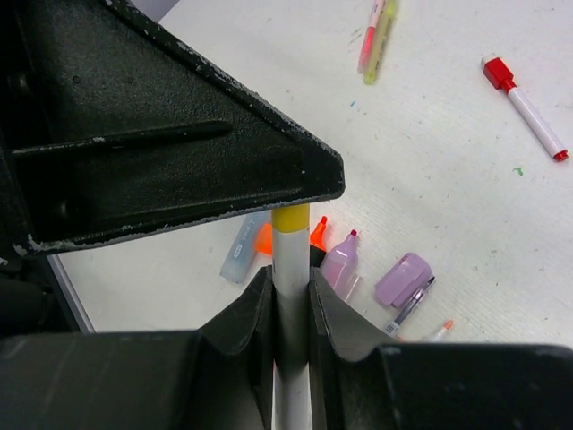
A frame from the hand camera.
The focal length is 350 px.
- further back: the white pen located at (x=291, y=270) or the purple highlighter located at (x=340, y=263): The purple highlighter
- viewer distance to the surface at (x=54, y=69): 8.1 centimeters
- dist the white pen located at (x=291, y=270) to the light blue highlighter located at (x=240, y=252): 21.2 centimeters
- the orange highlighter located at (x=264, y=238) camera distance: 31.5 centimeters
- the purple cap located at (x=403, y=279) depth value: 25.9 centimeters
